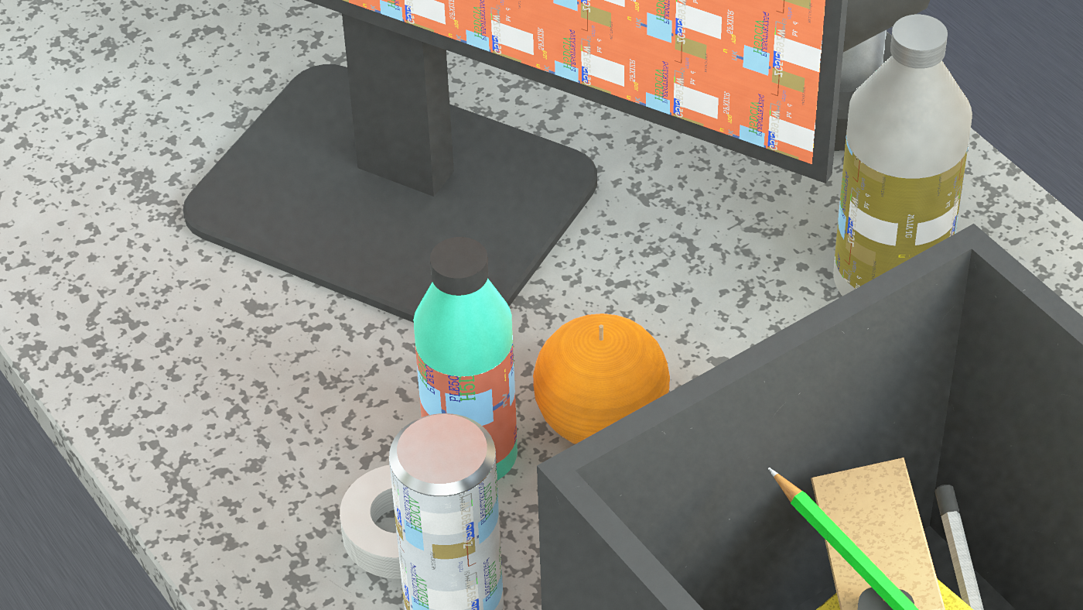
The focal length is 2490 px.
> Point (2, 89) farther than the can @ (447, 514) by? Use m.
around 0.39 meters
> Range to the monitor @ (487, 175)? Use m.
around 1.55 meters
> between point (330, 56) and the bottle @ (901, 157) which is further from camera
point (330, 56)
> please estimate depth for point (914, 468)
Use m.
around 1.31 meters
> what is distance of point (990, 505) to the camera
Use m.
around 1.30 meters
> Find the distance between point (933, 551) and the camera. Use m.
around 1.35 meters
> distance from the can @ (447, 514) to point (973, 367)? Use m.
around 0.27 meters
